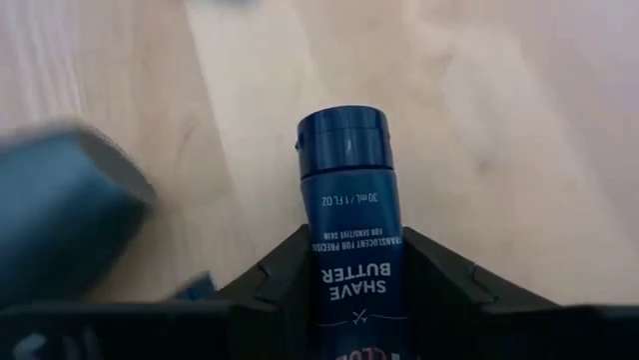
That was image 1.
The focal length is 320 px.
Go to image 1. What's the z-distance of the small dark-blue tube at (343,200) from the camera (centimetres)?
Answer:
Depth: 8.6cm.
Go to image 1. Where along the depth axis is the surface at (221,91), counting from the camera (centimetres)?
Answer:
It's roughly 13.4cm from the lens.
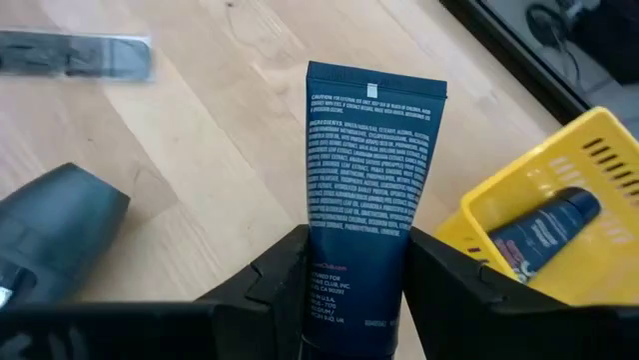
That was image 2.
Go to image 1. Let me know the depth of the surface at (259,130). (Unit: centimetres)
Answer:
13.0cm from the camera.
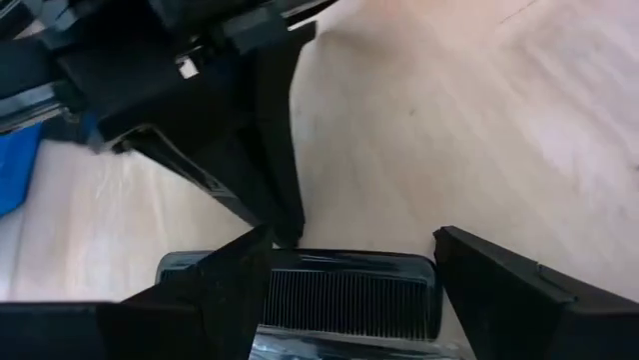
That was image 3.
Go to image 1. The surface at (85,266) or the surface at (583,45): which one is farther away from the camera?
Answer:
Looks like the surface at (583,45).
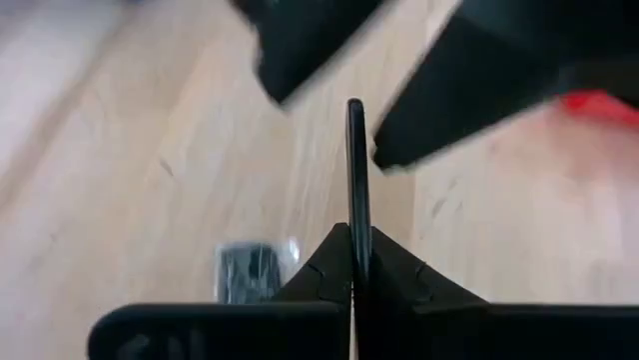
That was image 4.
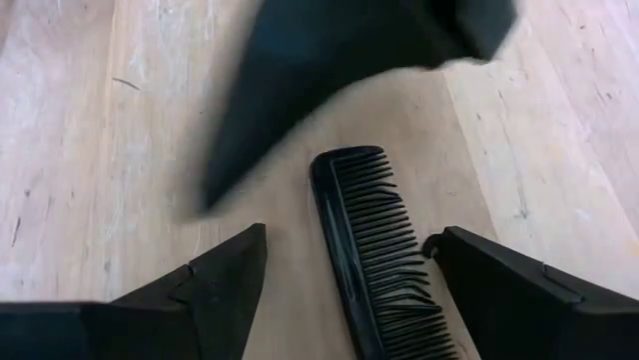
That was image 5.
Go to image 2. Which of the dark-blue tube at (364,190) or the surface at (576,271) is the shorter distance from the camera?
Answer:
The closer one is the dark-blue tube at (364,190).
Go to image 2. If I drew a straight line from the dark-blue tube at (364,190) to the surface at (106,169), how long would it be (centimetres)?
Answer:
The distance is about 16.6cm.
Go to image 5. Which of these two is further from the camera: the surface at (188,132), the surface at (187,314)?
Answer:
The surface at (188,132) is the farther one.
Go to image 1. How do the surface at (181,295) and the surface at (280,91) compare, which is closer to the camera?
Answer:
The surface at (181,295) sits closer.
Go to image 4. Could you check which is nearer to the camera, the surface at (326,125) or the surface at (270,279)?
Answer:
The surface at (270,279) sits closer.
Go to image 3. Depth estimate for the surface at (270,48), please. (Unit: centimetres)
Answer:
About 10.3cm from the camera.
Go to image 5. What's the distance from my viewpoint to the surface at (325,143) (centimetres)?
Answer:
I'd say 12.1cm.
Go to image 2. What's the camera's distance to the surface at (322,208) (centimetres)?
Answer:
Roughly 9.3cm.
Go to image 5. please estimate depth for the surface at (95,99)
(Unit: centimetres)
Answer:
About 12.4cm from the camera.
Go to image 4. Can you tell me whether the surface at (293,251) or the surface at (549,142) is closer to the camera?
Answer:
The closer one is the surface at (293,251).
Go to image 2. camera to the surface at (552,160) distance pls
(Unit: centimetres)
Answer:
It's roughly 23.8cm from the lens.
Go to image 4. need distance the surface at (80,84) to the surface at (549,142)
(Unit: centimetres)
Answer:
Estimated: 28.1cm.
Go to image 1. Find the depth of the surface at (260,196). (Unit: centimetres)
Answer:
12.2cm from the camera.
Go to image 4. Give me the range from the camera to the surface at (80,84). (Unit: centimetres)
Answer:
Estimated at 16.2cm.
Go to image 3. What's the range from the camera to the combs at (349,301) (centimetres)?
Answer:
Around 10.5cm.
